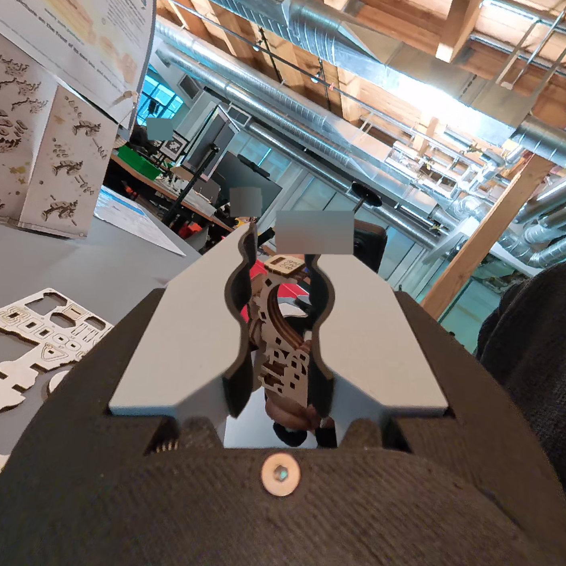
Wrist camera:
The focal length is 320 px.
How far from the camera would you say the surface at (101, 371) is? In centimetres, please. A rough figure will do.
7cm.
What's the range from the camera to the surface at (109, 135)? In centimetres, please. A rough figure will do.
42cm.
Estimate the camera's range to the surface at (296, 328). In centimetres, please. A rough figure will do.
25cm.
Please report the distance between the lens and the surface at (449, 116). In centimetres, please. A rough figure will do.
259cm.
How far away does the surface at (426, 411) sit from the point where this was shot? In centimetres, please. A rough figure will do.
7cm.
